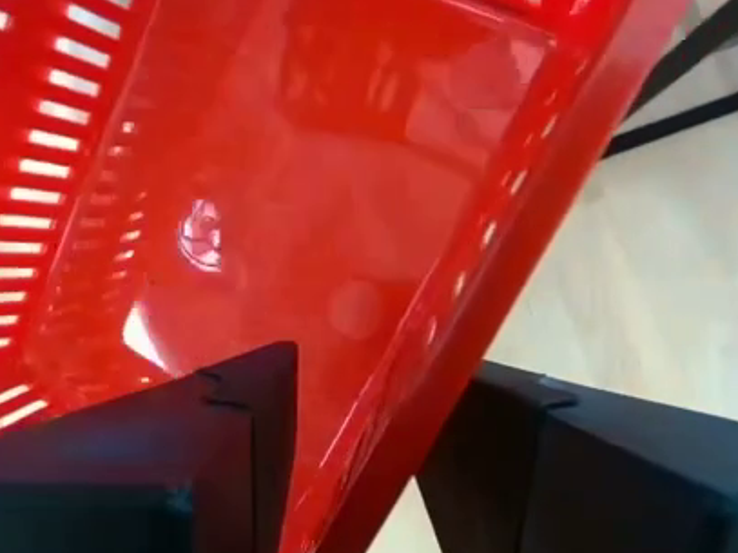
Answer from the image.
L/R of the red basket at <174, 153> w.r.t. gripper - left
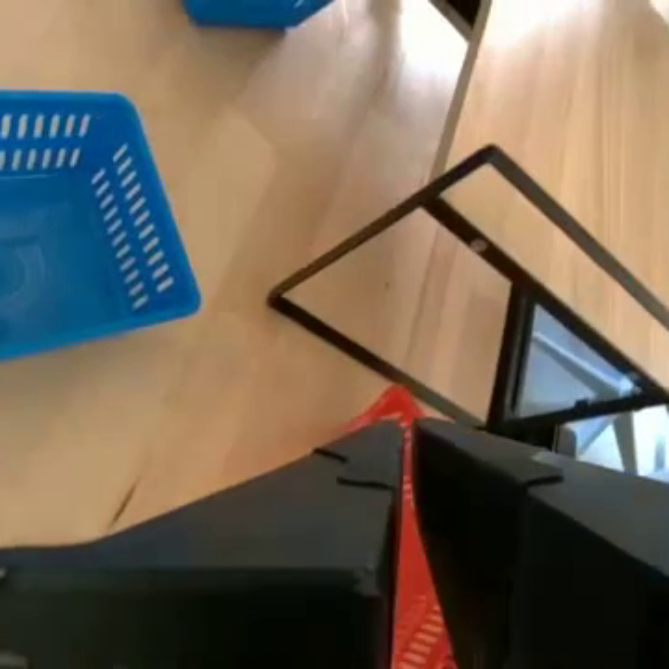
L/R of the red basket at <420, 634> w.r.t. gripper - right
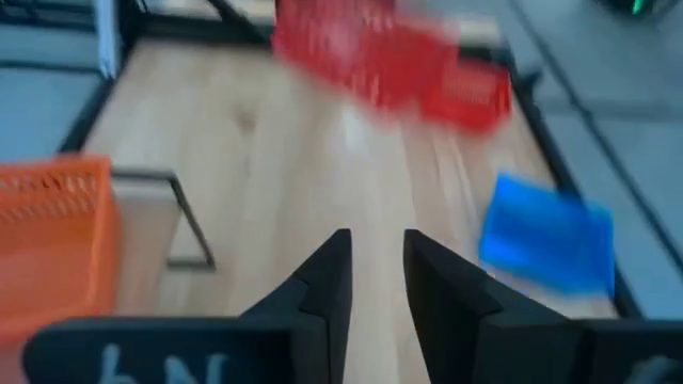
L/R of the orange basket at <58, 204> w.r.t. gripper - left
